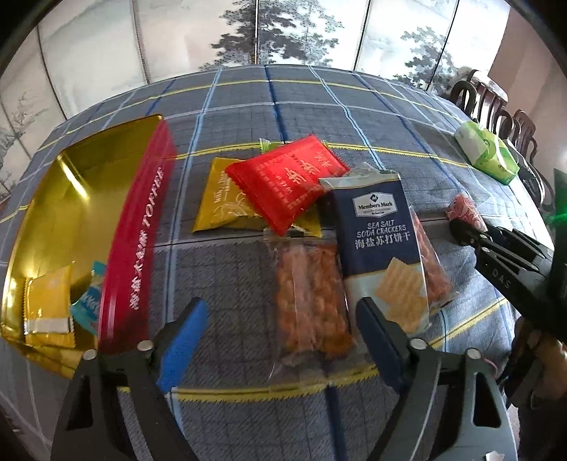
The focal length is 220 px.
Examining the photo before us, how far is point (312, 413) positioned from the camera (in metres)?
0.103

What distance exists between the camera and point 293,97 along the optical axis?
0.287 meters

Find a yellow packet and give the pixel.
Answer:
[48, 308]

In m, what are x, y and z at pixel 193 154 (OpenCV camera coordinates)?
(-0.096, -0.093, 0.208)

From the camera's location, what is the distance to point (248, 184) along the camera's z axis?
5.79 inches

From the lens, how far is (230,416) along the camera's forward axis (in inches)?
3.91

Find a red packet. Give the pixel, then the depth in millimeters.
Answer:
(287, 184), 153 millimeters

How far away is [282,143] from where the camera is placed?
220mm

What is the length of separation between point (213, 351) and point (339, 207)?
0.402ft

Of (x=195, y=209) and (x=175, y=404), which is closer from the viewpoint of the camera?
(x=175, y=404)

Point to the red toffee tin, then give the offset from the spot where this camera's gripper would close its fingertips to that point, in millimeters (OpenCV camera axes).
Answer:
(138,248), offset (-98, -30, -4)

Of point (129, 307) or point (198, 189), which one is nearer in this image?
point (129, 307)

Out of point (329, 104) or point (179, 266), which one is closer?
point (179, 266)

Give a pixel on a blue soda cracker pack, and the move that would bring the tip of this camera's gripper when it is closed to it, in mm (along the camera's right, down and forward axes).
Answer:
(379, 241), offset (60, -34, -5)

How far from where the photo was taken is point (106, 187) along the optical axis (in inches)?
7.11

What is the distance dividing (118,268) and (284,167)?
13.4 cm

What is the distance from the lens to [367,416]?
0.330 ft

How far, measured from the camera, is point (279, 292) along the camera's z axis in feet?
0.424

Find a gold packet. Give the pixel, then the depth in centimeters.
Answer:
(223, 202), 16.2 centimeters

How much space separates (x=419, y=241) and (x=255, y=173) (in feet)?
0.434

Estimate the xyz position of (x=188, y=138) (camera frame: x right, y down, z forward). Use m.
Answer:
(-0.112, -0.121, 0.222)

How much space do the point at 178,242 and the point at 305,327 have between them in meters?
0.113
